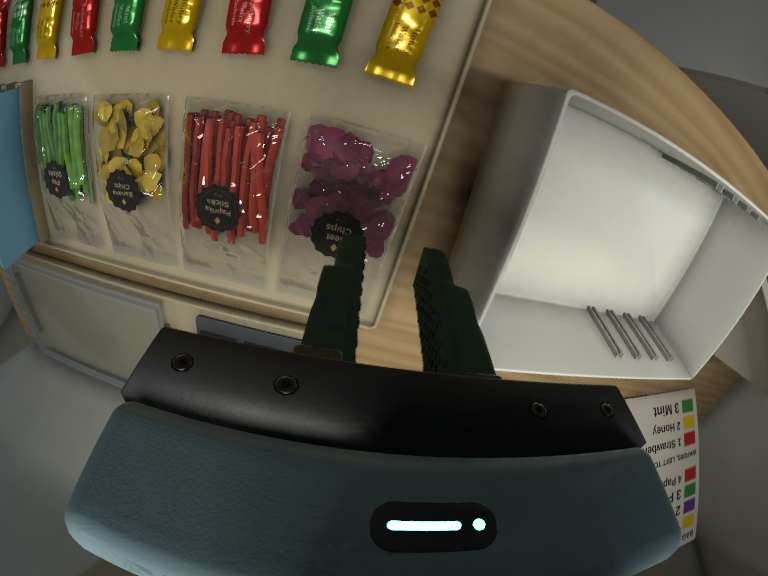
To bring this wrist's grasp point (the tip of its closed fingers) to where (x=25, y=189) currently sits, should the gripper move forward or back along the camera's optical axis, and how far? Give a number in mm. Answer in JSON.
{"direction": "forward", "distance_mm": 65}

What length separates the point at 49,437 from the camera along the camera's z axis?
1.049 feet

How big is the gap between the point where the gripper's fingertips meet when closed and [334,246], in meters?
0.123

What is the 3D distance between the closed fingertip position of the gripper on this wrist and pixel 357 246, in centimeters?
2.2

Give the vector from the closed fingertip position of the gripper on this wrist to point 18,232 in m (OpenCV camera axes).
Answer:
(-0.403, -0.049, 0.069)

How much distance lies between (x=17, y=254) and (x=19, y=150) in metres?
0.114

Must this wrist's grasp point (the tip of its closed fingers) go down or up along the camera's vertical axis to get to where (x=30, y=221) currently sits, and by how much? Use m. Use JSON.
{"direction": "up", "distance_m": 0.063}

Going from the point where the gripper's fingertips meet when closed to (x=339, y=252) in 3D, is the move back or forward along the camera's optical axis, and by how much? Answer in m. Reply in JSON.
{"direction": "back", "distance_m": 0.022}

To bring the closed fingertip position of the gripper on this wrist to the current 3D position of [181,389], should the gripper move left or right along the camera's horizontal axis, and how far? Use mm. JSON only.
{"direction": "left", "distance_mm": 38}

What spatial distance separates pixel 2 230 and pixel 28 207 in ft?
0.148

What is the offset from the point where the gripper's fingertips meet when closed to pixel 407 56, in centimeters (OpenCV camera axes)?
(1.2, -13.8, 3.7)

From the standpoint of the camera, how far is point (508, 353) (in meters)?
0.253

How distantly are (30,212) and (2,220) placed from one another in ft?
0.146

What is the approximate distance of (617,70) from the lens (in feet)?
0.632

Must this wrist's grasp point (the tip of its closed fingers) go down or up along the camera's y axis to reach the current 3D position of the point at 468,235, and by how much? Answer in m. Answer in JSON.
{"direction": "up", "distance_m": 0.028}

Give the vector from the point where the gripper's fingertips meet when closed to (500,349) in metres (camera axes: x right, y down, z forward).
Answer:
(0.088, 0.060, 0.103)

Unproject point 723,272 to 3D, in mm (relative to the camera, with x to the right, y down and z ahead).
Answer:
(361, -16, 240)

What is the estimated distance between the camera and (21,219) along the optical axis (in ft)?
0.728

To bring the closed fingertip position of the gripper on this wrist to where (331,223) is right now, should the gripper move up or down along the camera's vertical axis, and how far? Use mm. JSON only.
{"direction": "up", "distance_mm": 37}

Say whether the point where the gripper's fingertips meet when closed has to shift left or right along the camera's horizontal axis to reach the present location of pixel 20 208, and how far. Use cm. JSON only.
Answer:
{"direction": "left", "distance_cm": 39.7}
